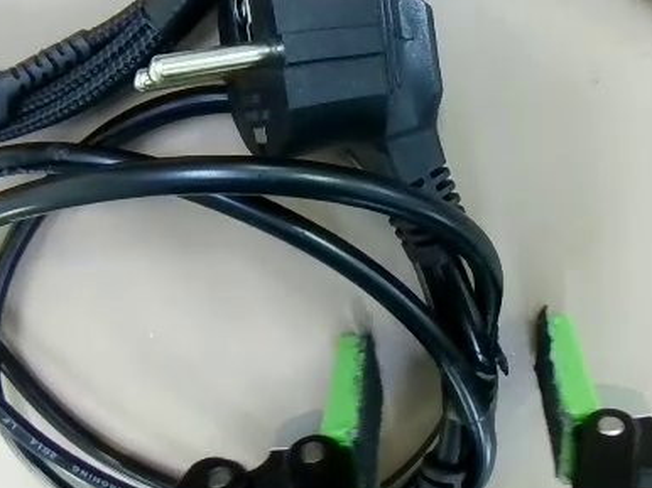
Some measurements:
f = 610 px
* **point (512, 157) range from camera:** 13.4 centimetres
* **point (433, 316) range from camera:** 13.3 centimetres
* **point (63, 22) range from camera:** 13.0 centimetres
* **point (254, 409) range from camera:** 17.2 centimetres
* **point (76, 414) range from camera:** 18.2 centimetres
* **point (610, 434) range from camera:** 10.1 centimetres
